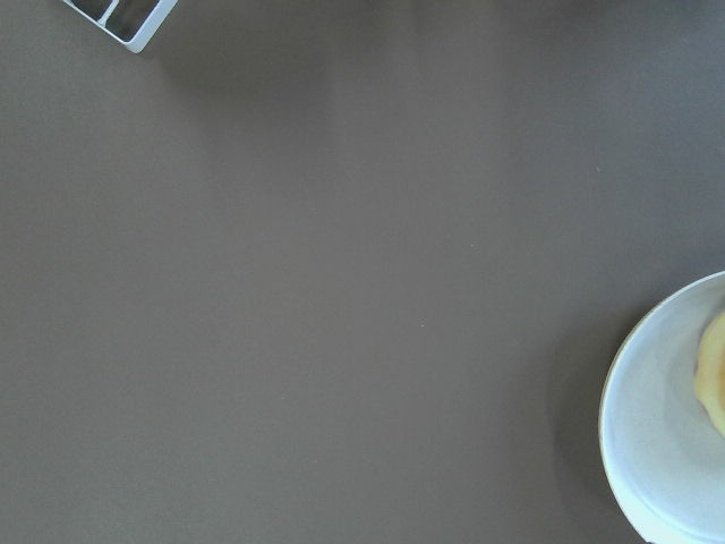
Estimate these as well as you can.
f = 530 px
The plate at 664,453 lies at roughly 343 mm from the camera.
The estimated depth of pixel 184,41 from the camera is 356 mm.
The camera is separated from pixel 356,143 by 353 mm.
The range from the camera to pixel 511,177 is 349 mm.
Pixel 424,135 has a depth from the camera of 351 mm.
